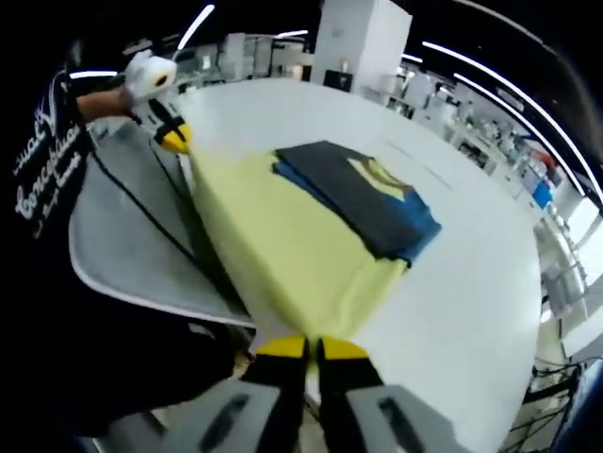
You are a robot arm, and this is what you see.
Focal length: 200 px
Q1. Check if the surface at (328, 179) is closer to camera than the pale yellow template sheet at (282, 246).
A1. No

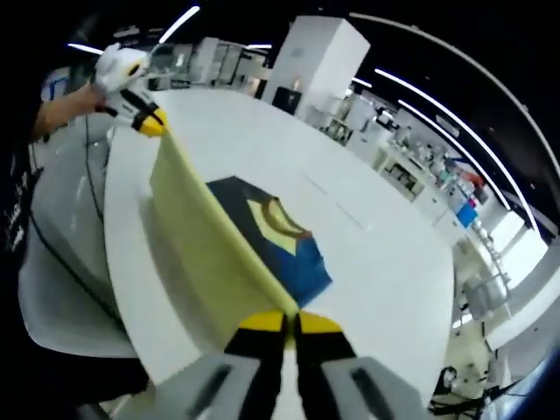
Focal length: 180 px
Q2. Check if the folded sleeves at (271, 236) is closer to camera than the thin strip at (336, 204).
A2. Yes

